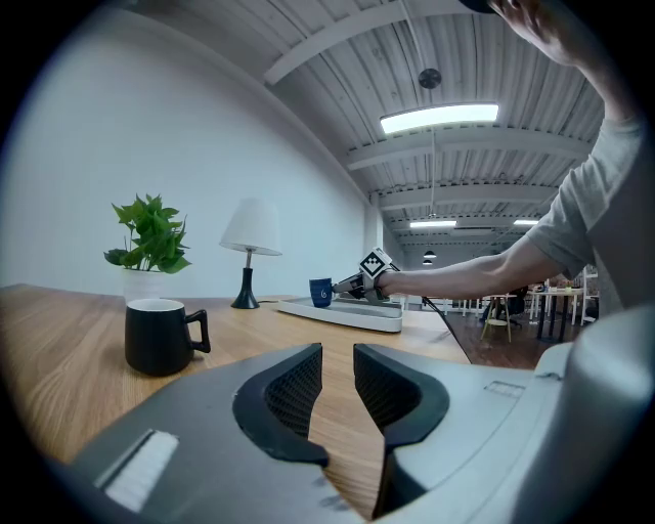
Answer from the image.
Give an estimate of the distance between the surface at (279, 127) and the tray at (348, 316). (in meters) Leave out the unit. 1.97
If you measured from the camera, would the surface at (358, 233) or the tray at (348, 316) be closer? tray at (348, 316)
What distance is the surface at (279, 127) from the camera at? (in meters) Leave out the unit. 1.32
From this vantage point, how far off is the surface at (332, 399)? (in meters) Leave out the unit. 0.12
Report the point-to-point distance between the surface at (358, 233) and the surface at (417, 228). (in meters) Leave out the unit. 2.56
